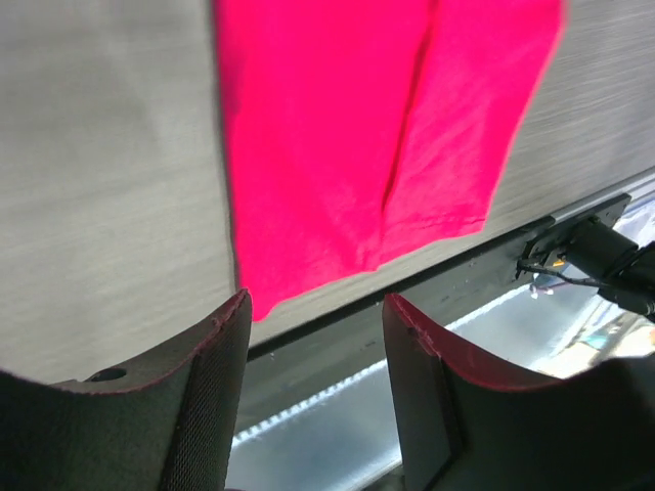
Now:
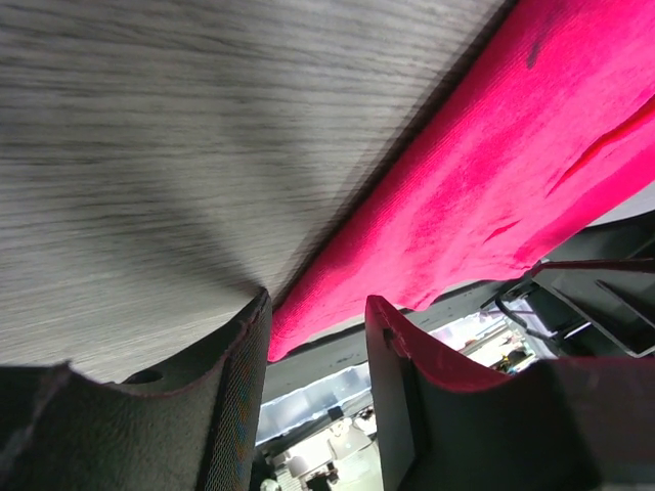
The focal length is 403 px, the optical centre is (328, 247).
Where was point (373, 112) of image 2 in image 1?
[196, 152]
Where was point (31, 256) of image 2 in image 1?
[76, 253]
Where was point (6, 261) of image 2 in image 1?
[68, 256]
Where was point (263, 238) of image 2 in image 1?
[189, 231]
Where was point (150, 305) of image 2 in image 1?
[148, 281]
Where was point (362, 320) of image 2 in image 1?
[350, 297]
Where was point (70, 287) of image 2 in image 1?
[100, 270]
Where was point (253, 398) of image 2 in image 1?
on the gripper
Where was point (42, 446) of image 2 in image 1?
on the gripper
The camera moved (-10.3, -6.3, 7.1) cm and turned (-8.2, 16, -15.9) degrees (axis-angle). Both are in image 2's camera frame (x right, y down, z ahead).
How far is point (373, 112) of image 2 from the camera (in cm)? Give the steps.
In image 1: (196, 152)
Lens distortion: small
With the camera's turn undone = (196, 152) rotated by (8.2, -16, 15.9) degrees = (93, 13)
Shift in x = 93 − 373 = -280 px
Pixels from centre = 93 − 328 = -235 px
Depth = (focal length × move right − pixels from centre × move ahead) / shift = (403 × (-10.3) − (-235) × 7.1) / (-280) = (-4150.9 − (-1668.5)) / (-280) = -2482.4 / (-280) = 8.9 cm
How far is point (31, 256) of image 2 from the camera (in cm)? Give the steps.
In image 1: (76, 253)
Lens distortion: small
With the camera's turn undone = (76, 253) rotated by (8.2, -16, 15.9) degrees = (-108, 80)
Shift in y = 80 − 256 = -176 px
Pixels from centre = 80 − 247 = -167 px
Depth = (focal length × move down − pixels from centre × move ahead) / shift = (403 × (-6.3) − (-167) × 7.1) / (-176) = (-2538.9 − (-1185.7)) / (-176) = -1353.2 / (-176) = 7.7 cm
